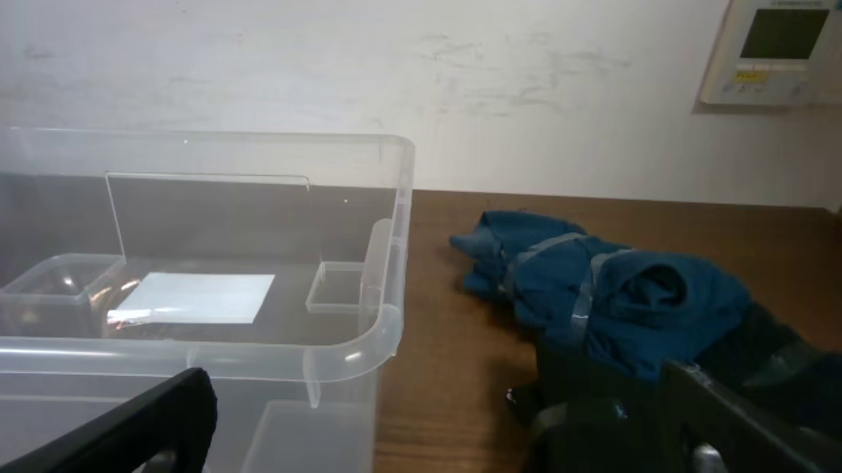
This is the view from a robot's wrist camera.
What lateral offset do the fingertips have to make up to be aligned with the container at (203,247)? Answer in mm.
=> Left 222 millimeters
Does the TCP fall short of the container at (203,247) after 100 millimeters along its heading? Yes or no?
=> Yes
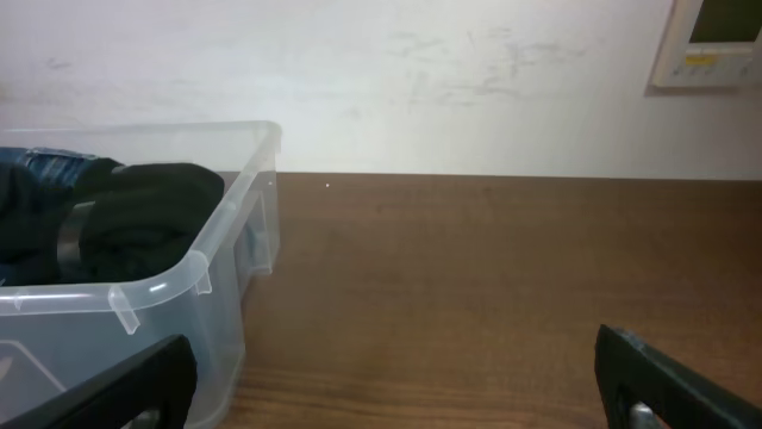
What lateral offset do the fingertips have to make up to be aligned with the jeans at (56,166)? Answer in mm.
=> Left 317 millimeters
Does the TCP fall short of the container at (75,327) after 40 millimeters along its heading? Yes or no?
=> Yes
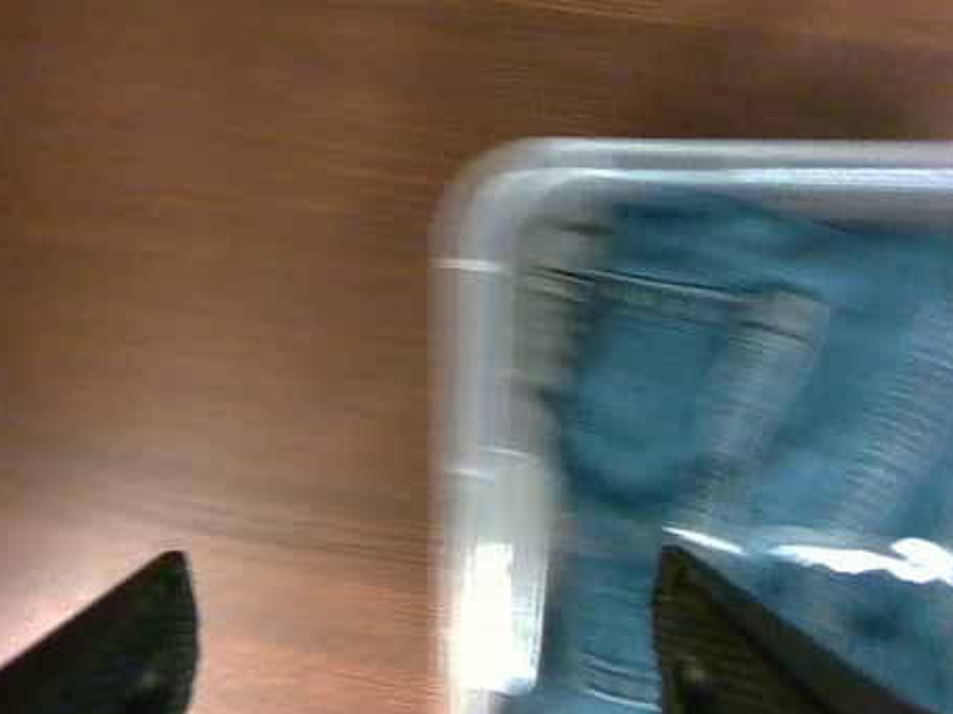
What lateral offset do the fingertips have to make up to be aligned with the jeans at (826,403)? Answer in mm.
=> Right 180 millimeters
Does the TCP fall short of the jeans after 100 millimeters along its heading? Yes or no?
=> Yes
